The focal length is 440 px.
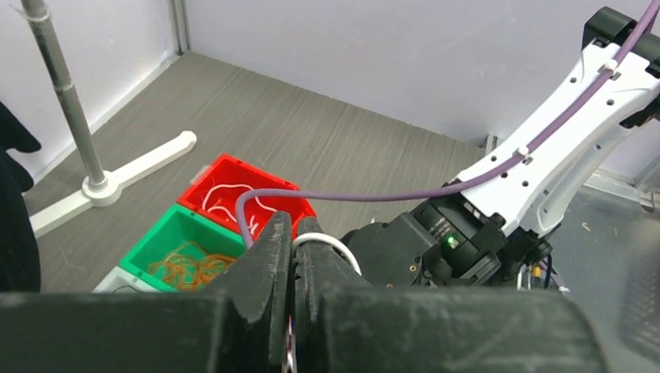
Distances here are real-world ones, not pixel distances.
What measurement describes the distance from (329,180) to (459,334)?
76.7cm

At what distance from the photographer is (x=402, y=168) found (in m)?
0.846

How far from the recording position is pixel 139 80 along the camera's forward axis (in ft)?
3.013

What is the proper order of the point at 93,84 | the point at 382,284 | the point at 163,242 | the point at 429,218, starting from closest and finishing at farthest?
the point at 382,284
the point at 429,218
the point at 163,242
the point at 93,84

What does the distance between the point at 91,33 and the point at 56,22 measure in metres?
0.081

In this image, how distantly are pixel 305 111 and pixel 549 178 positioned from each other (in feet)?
1.942

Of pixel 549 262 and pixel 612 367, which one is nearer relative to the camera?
pixel 612 367

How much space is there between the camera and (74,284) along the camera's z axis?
2.009 feet

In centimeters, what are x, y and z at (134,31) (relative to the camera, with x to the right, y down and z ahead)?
(-40.1, -31.7, 85.1)

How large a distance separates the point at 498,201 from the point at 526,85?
1.708 feet

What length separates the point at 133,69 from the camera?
889 millimetres

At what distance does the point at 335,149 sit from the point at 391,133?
0.130 metres

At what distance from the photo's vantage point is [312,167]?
0.817 metres

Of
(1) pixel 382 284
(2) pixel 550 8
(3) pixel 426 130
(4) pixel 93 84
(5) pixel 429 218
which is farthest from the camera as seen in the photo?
(3) pixel 426 130

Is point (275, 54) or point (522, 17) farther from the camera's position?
point (275, 54)

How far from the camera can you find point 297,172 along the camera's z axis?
80.2 centimetres

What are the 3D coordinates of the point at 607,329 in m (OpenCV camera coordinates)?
(0.407, 0.209, 0.681)

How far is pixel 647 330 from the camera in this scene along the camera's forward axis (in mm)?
687

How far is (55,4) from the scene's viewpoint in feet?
2.144

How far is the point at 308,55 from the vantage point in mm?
925

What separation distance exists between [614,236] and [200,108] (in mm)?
805

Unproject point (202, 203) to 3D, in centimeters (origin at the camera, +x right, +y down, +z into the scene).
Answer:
(-20.1, 2.7, 68.0)

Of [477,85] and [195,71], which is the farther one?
[195,71]
